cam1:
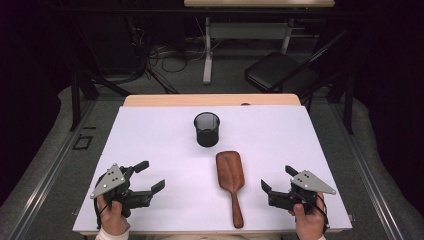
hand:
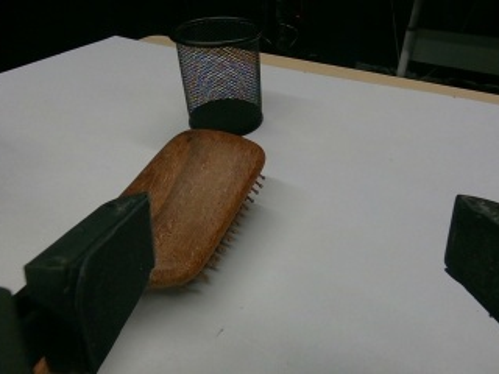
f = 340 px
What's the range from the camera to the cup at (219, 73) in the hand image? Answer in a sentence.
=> It's 31.2 centimeters away.
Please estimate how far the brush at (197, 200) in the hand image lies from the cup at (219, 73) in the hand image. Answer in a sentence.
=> I get 14.8 centimeters.
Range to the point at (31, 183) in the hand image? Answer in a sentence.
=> The camera is 31.4 centimeters from the point at (31, 183) in the hand image.
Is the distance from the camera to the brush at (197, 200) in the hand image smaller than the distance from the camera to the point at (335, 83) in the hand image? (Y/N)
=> Y.
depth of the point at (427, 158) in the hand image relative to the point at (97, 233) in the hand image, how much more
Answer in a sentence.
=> That's about 24.2 centimeters.
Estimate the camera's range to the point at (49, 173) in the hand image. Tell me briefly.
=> 32.4 centimeters.
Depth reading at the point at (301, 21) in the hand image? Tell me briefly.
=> Depth: 199.7 centimeters.
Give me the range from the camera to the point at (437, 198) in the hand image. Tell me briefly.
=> Around 26.7 centimeters.
